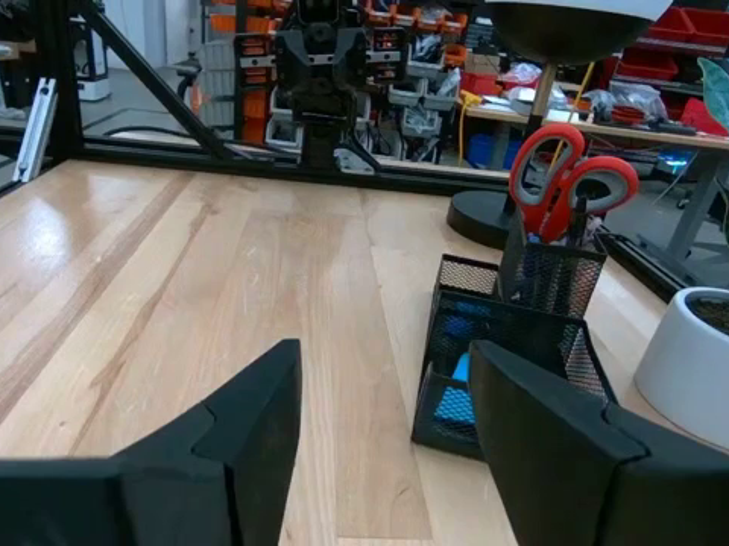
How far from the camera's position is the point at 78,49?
66.6 centimetres

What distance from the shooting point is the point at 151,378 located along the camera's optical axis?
1.023ft

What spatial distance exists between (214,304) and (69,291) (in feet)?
0.389

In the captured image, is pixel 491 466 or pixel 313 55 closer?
pixel 491 466

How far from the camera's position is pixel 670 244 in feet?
9.762

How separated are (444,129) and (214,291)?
2128 millimetres

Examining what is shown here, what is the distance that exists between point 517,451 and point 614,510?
0.024 metres

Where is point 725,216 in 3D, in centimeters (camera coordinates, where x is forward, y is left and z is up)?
(33.5, -23.7, 3.7)

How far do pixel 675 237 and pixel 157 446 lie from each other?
3418 mm

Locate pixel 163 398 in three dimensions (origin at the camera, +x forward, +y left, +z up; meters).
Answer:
(0.299, 0.126, -0.078)

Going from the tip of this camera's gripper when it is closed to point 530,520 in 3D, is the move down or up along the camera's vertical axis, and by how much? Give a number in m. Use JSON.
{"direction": "down", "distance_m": 0.021}

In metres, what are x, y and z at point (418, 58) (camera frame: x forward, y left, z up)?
(2.163, -0.233, 0.940)

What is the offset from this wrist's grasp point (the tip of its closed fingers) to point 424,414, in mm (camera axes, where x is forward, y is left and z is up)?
(185, -31, -66)

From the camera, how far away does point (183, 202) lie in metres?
0.589

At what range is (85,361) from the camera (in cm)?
31.7

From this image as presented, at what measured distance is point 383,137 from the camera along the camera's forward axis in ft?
7.724

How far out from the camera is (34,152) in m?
0.596

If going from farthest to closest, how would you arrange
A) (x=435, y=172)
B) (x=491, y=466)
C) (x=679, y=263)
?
(x=679, y=263) > (x=435, y=172) > (x=491, y=466)

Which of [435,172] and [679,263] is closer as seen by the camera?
[435,172]

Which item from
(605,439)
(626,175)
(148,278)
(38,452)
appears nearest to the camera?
(605,439)

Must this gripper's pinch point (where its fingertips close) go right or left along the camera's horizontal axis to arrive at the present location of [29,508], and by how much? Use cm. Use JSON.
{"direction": "left", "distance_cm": 2.8}

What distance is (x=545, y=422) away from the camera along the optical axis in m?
0.075

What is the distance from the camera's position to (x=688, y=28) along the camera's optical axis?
414.2 centimetres

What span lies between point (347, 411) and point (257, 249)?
242mm

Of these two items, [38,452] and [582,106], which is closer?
[38,452]

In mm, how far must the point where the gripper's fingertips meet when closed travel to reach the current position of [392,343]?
282

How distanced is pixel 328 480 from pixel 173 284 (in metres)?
0.236
